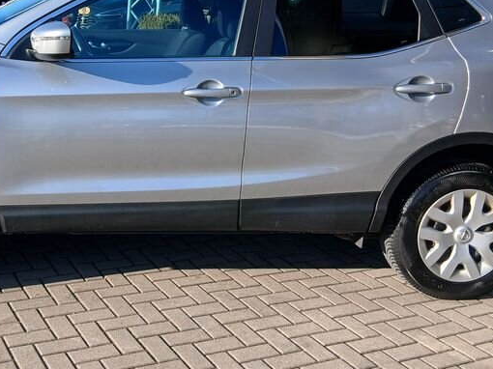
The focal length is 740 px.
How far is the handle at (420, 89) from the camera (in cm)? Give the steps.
Opposite edges: (395, 91), (451, 84)
Physical size: about 24.9 cm
Apparent size = sqrt((451 - 395)^2 + (91 - 84)^2) = 56 px
Depth = focal length * physical size / apparent size = 740 * 24.9 / 56 = 329.0 cm
